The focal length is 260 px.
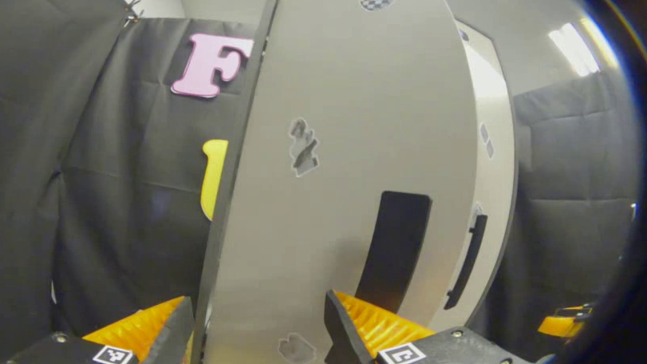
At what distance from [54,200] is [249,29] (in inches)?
48.31

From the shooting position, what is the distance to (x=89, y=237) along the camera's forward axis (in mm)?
636

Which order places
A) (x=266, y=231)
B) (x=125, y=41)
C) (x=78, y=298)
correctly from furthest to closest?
(x=125, y=41) → (x=78, y=298) → (x=266, y=231)

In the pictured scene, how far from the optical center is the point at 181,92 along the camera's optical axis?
85.2 cm

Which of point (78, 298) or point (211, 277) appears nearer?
point (211, 277)

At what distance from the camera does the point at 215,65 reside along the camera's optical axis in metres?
0.911

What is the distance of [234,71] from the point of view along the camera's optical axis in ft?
3.092

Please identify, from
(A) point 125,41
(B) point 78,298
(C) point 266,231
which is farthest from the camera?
(A) point 125,41

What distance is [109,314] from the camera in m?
0.647

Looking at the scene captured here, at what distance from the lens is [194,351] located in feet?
0.984

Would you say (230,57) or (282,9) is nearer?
(282,9)

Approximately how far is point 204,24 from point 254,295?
1295 mm

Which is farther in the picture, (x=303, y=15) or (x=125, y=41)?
(x=125, y=41)

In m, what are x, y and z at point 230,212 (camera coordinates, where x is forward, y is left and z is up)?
(0.318, 0.122, -0.047)

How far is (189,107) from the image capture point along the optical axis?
0.860m

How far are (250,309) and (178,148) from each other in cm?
79.2

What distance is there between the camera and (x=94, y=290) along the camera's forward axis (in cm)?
62.2

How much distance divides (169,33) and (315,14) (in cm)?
103.9

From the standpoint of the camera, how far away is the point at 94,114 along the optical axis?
67.2 cm

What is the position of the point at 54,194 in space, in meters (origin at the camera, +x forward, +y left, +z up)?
(0.533, 0.955, -0.065)

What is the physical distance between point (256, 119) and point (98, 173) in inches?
32.22

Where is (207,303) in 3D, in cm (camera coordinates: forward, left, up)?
(30.7, 15.7, -20.7)

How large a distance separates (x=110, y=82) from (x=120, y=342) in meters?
1.164
